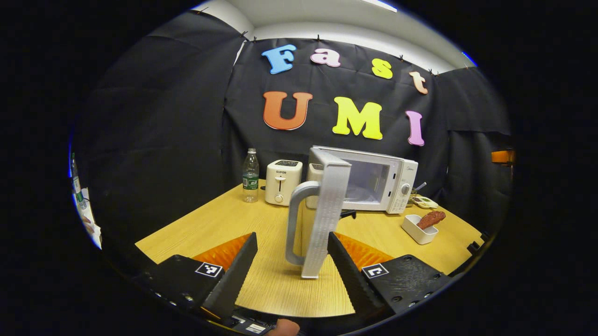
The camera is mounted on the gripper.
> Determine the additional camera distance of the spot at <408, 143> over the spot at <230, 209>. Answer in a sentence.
Along the optical axis, the spot at <408, 143> is offset behind the spot at <230, 209> by 34.8 centimeters.
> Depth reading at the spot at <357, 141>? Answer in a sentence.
The spot at <357, 141> appears at a camera distance of 84.4 centimeters.
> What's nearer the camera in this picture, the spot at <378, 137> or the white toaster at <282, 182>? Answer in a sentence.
Comparing how far the spot at <378, 137> and the white toaster at <282, 182> are from the camera, the nearer is the white toaster at <282, 182>.
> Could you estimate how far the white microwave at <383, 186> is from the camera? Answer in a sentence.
Relative to the camera, the white microwave at <383, 186> sits at a depth of 47.6 centimeters.
